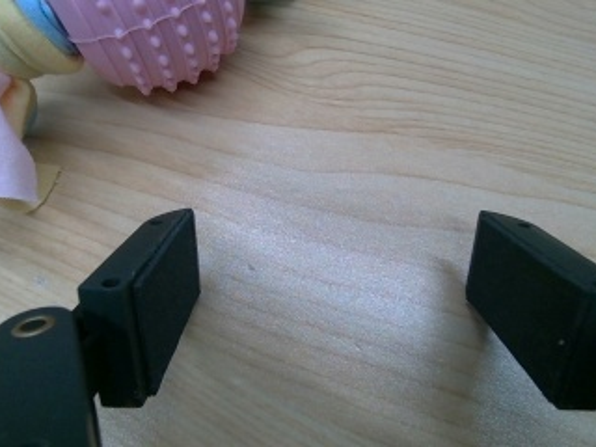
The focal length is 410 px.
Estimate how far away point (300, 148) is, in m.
0.13
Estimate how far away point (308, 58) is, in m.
0.15
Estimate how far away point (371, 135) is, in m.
0.13
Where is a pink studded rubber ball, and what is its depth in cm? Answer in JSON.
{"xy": [149, 41], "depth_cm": 10.5}
